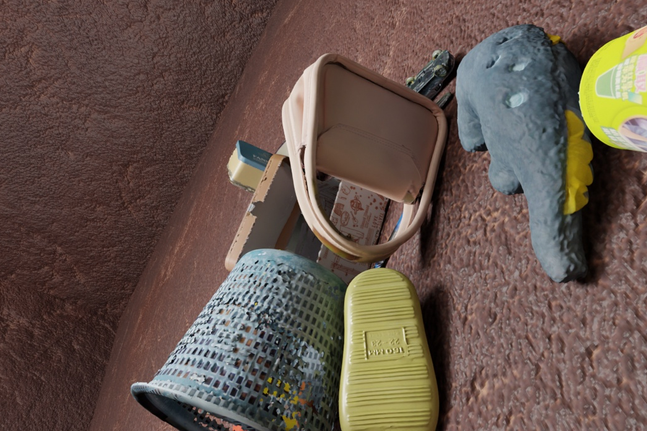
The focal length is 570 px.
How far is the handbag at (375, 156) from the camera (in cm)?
66.4
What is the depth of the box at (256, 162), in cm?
103.5
